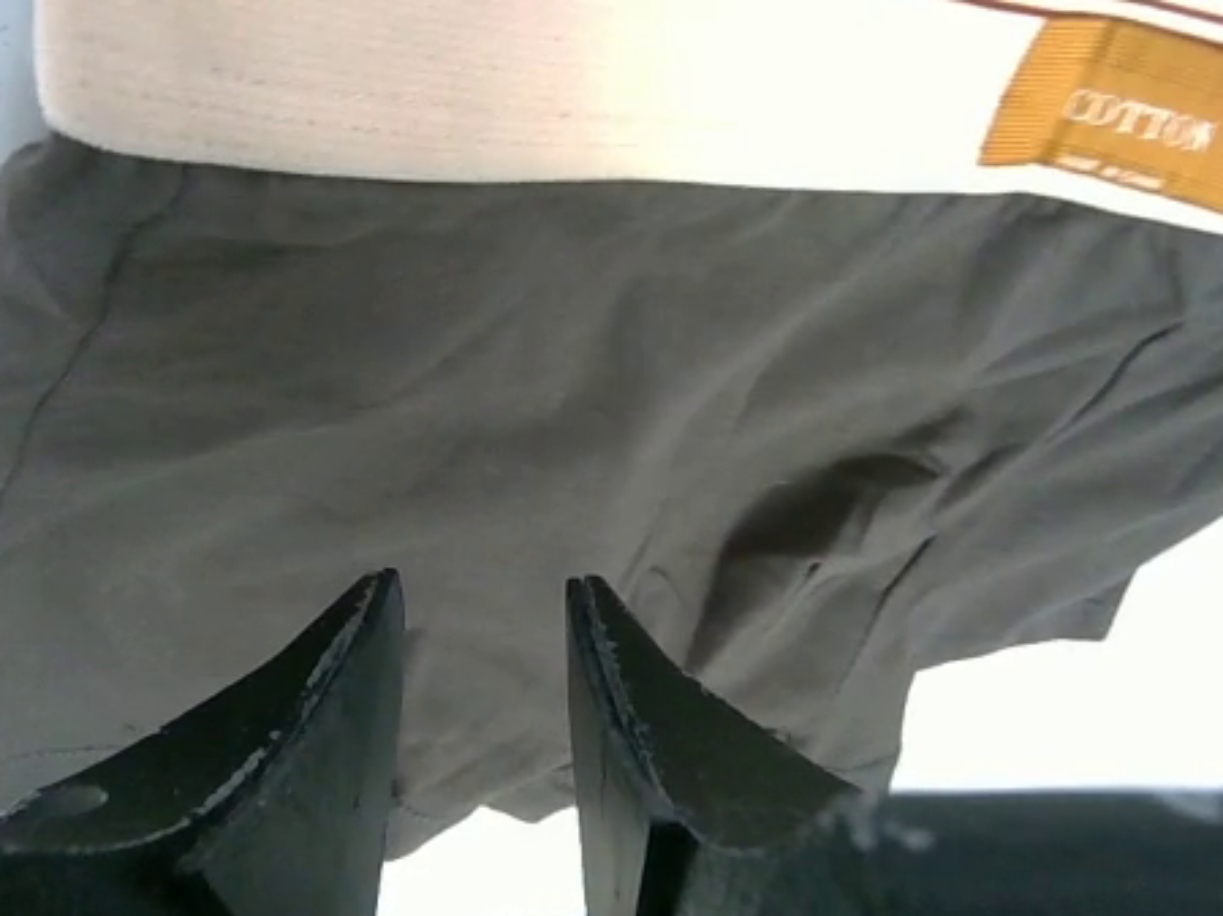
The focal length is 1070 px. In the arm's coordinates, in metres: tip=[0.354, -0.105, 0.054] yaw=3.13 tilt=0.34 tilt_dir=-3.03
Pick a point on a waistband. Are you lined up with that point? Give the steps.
Waistband: pixel (558, 47)
Going straight down, the gripper lands at: (415, 396)
Offset right in the image ~ 0.023 m
Offset up in the image ~ 0.055 m
Image right, in the arm's axes = (cos(yaw), sin(yaw)) = (cos(3.13), sin(3.13)) = (-1.000, 0.012)
Image up, in the arm's axes = (-sin(yaw), cos(yaw)) = (-0.012, -1.000)
Move = offset right * image right + offset up * image up = 0.023 * (-1.000, 0.012) + 0.055 * (-0.012, -1.000) = (-0.024, -0.055) m
Goal = tip + move = (0.354, -0.105) + (-0.024, -0.055) = (0.330, -0.160) m
Length of the move = sqrt((-0.024)**2 + (-0.055)**2) = 0.060 m
Lined up (within 0.02 m)? 0.060 >= 0.02, so no
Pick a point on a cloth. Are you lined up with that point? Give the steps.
Cloth: pixel (558, 403)
Going straight down, the gripper lands at: (415, 396)
Offset right in the image ~ 0.025 m
Offset up in the image ~ -0.011 m
Image right, in the arm's axes = (cos(yaw), sin(yaw)) = (cos(3.13), sin(3.13)) = (-1.000, 0.012)
Image up, in the arm's axes = (-sin(yaw), cos(yaw)) = (-0.012, -1.000)
Move = offset right * image right + offset up * image up = 0.025 * (-1.000, 0.012) + (-0.011) * (-0.012, -1.000) = (-0.025, 0.011) m
Goal = tip + move = (0.354, -0.105) + (-0.025, 0.011) = (0.329, -0.094) m
Length of the move = sqrt((-0.025)**2 + 0.011**2) = 0.027 m
Lined up (within 0.02 m)? 0.027 >= 0.02, so no
